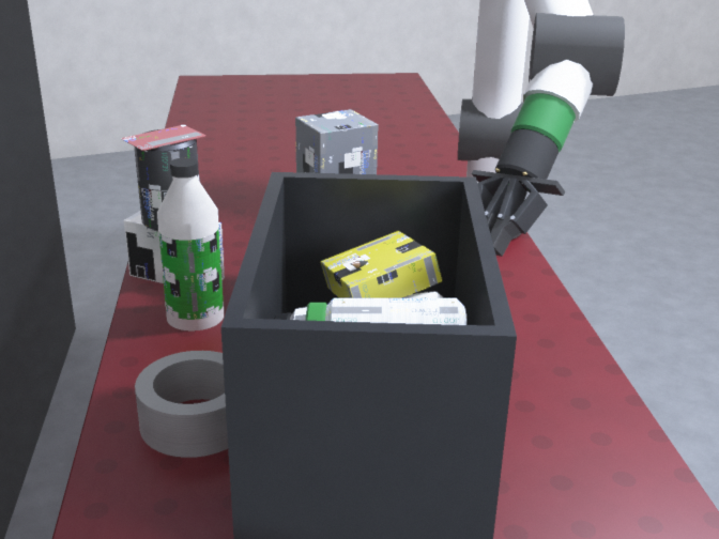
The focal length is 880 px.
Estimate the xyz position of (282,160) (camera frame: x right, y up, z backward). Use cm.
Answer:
(-13.4, 19.0, -153.2)

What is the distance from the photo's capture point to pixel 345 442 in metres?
0.634

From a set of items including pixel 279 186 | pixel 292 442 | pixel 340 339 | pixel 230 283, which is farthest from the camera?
pixel 230 283

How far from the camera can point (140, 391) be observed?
0.820 meters

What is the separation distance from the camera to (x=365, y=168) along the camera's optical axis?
3.340 feet

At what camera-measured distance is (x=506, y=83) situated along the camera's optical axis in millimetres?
1165

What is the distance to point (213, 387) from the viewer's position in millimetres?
885

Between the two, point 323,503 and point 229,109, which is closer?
point 323,503

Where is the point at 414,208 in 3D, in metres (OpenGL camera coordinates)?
(0.054, 0.060, -0.860)

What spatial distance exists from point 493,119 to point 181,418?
0.620 meters

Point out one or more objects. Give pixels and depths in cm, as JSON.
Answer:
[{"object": "bottle", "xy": [189, 251], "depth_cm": 96.8}, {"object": "card", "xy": [163, 137], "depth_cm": 104.2}, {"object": "box", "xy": [383, 270], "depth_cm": 73.2}]

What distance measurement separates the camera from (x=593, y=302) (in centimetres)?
250.4

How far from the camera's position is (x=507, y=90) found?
1169 millimetres

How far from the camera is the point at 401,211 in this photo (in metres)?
0.862

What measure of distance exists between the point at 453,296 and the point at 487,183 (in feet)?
0.438

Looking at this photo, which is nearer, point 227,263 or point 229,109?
point 227,263

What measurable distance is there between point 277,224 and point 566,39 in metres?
0.382

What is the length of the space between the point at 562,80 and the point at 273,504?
21.39 inches
